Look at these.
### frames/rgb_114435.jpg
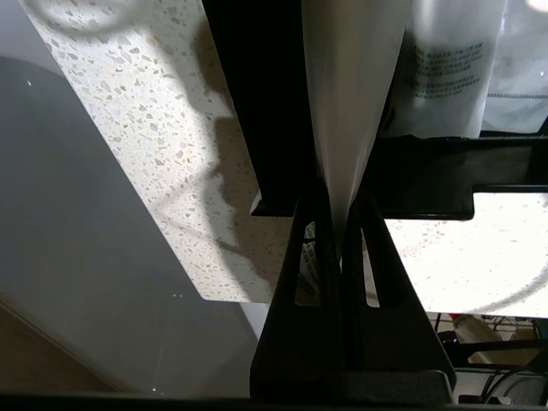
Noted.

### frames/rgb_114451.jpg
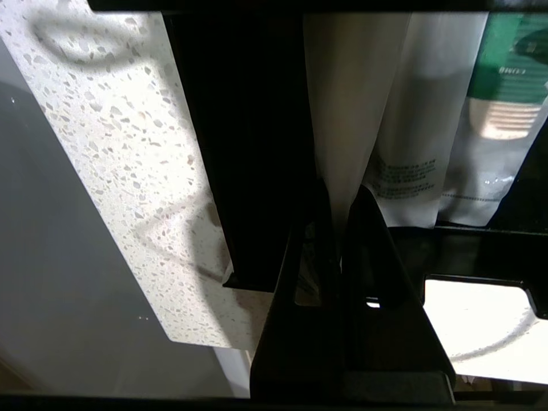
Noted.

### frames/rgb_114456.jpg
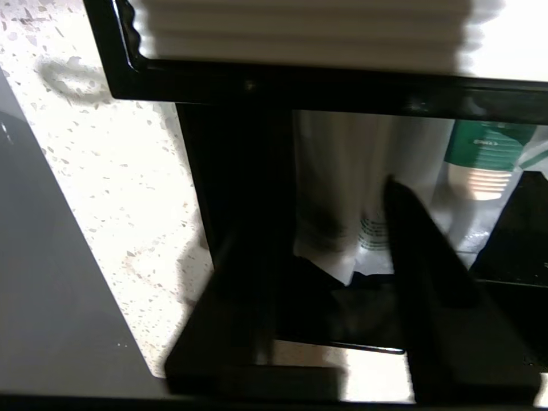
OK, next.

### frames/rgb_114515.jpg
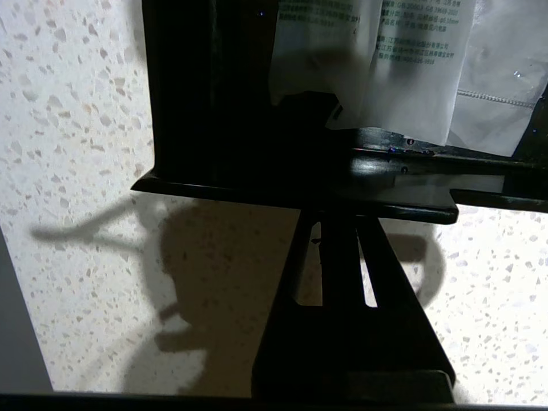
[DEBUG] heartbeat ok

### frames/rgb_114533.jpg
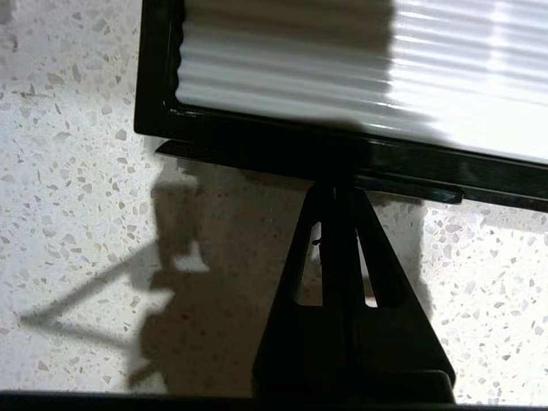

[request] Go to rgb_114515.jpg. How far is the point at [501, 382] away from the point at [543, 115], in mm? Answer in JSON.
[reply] {"answer_mm": 139}
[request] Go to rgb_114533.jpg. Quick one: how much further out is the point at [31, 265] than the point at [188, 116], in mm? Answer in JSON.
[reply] {"answer_mm": 89}
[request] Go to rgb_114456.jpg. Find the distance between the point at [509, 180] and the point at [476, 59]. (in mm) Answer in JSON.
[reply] {"answer_mm": 83}
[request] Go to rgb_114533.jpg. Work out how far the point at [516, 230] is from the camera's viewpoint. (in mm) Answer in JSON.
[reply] {"answer_mm": 155}
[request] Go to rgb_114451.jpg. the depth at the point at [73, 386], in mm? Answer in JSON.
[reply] {"answer_mm": 1310}
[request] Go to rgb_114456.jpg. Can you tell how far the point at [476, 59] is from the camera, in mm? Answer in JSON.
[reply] {"answer_mm": 71}
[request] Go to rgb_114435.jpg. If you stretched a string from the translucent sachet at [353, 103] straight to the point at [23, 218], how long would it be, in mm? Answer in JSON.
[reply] {"answer_mm": 999}
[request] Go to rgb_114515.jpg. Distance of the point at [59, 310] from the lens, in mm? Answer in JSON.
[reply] {"answer_mm": 200}
